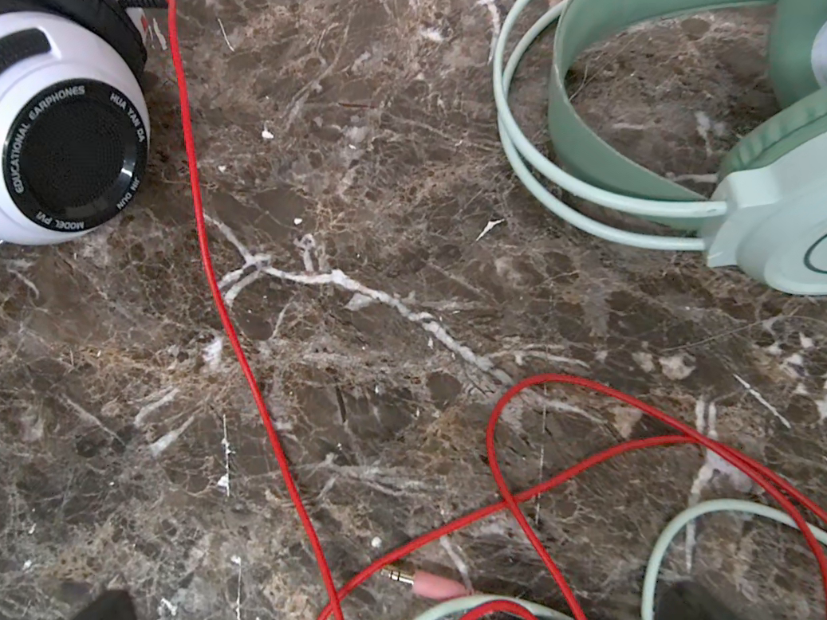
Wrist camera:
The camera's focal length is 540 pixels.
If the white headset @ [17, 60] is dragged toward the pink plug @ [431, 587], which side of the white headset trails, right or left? Left
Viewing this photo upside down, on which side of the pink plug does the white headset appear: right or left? Right
